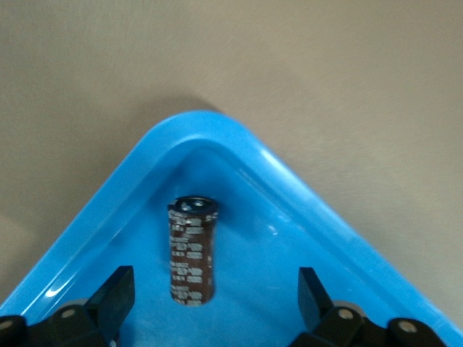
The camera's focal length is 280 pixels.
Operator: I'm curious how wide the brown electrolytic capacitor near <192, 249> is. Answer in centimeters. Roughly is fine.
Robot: 2 cm
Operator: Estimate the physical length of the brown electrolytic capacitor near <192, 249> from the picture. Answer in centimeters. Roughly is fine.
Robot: 7 cm
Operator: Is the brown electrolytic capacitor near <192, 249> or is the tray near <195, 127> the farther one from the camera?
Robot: The brown electrolytic capacitor
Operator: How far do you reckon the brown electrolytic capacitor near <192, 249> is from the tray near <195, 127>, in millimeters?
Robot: 69 mm
